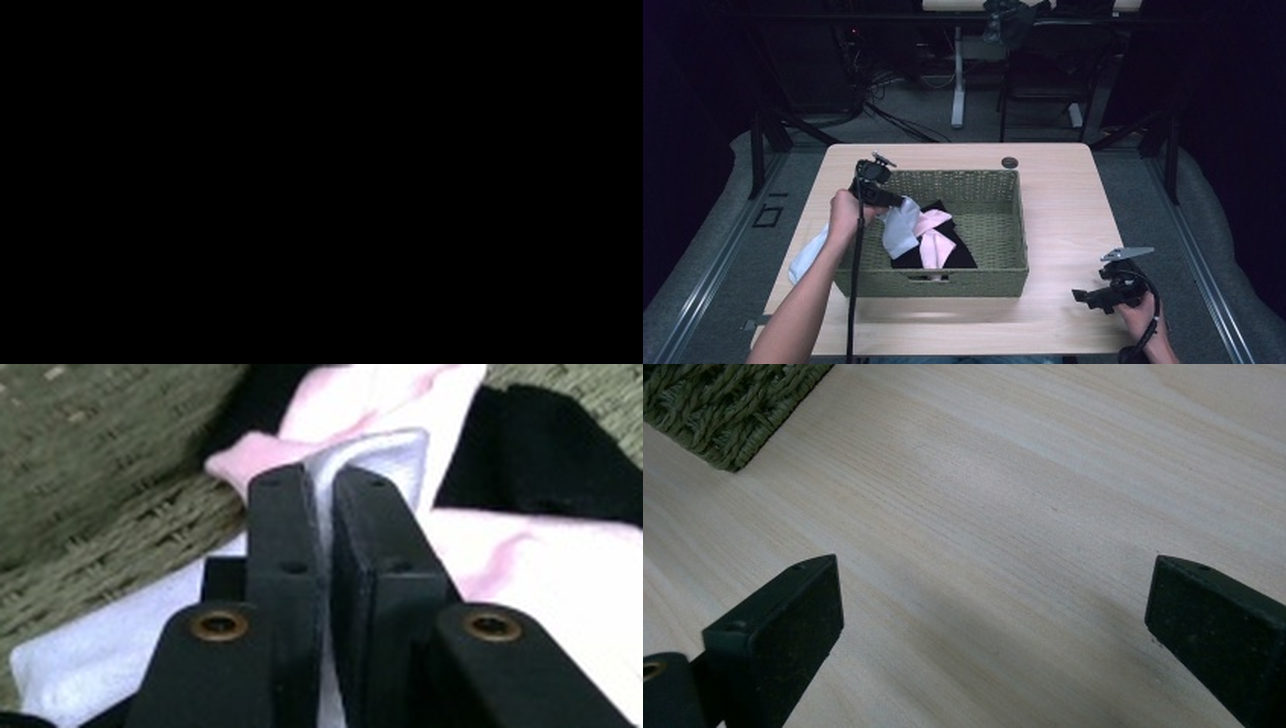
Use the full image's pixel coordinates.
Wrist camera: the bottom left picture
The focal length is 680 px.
How far away from the viewer does the pink cloth at <531, 563> sit? Report lengths in centimeters.
Answer:
It's 20.2 centimetres away.
Give me the depth of the surface at <593, 607>. Report lengths in centimeters.
Answer:
The depth is 20.3 centimetres.
Figure out the depth difference between the surface at <619, 437> and the closer surface at <1, 672>
Report lengths in centimeters.
Answer:
About 5.4 centimetres.
